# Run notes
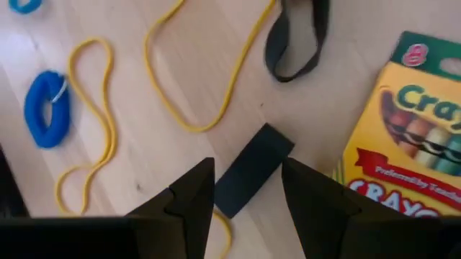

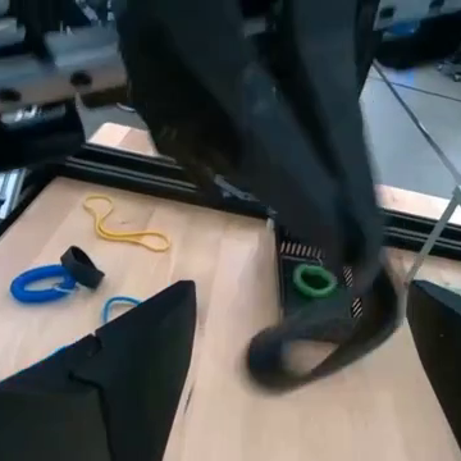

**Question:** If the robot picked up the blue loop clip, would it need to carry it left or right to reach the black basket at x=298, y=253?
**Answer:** right

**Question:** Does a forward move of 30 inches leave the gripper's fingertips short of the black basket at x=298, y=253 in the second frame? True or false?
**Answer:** false

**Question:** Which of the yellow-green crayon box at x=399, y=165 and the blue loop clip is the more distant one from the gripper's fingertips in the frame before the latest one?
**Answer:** the blue loop clip

